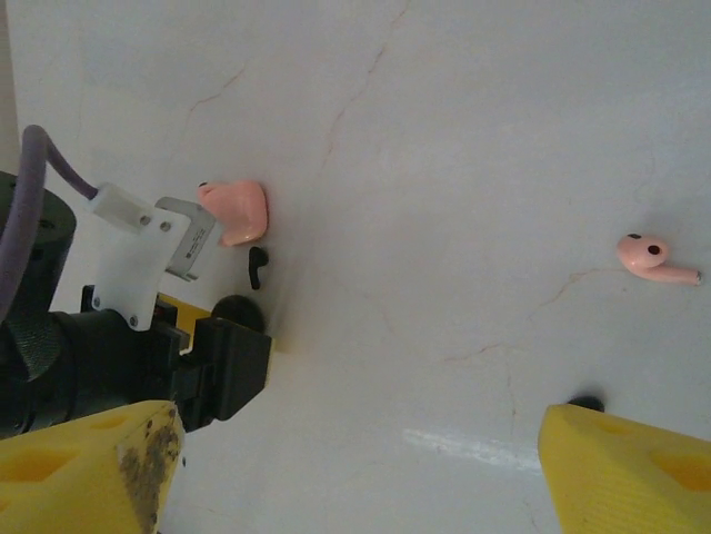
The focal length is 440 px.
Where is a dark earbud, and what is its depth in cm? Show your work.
Pixel: (256, 258)
Edge pixels: (256, 289), (259, 247)
Size in pixels = √((259 − 256)² + (289 − 247)²) = 42 px
Real size ≈ 3.3 cm
Depth = focal length × real size / size in pixels = 440 × 3.3 / 42 = 34.6 cm
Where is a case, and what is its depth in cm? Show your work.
Pixel: (236, 209)
Edge pixels: (232, 183), (234, 245)
Size in pixels = √((234 − 232)² + (245 − 183)²) = 62 px
Real size ≈ 4.5 cm
Depth = focal length × real size / size in pixels = 440 × 4.5 / 62 = 31.9 cm
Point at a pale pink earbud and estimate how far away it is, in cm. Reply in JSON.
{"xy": [656, 256], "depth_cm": 16.9}
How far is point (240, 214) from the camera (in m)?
0.310
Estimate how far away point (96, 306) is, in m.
0.246
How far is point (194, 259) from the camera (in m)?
0.249
